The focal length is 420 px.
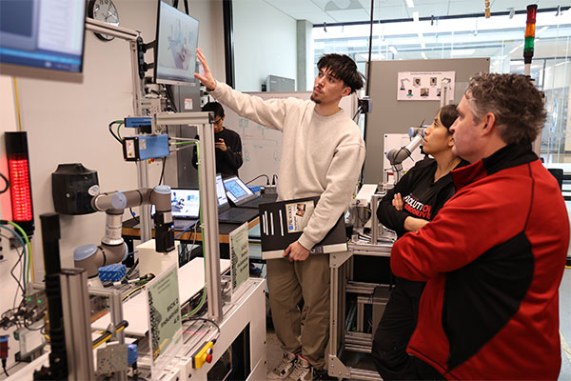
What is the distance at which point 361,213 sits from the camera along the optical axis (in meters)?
2.61

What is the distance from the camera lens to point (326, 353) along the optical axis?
237 centimetres

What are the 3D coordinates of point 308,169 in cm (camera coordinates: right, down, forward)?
(11, -11, 207)

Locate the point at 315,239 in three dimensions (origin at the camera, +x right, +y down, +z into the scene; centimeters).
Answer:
(15, 24, 205)

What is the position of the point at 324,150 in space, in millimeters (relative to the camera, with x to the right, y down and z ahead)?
(186, -190, 2035)

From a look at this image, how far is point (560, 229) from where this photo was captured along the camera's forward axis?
3.50 feet

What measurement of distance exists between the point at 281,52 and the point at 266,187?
233 centimetres

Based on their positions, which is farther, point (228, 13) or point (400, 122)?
point (228, 13)

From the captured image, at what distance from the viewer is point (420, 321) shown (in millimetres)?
1315

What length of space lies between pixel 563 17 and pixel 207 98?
3.92m

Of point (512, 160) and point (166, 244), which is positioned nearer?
point (512, 160)

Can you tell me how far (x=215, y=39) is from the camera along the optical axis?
15.3 feet

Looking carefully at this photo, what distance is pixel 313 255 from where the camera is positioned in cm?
214

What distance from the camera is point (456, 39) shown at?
5047 mm

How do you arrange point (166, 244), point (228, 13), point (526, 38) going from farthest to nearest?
point (228, 13) > point (526, 38) > point (166, 244)

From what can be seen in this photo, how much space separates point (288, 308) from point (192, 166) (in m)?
2.20

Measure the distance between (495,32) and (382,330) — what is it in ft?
14.4

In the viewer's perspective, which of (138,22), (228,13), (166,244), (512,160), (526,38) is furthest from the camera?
(228,13)

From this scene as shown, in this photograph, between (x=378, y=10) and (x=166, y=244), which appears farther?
(x=378, y=10)

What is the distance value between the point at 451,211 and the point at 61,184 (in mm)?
2203

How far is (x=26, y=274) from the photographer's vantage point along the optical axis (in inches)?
58.7

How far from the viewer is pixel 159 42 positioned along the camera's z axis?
5.30ft

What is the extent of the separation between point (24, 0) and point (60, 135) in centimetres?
216
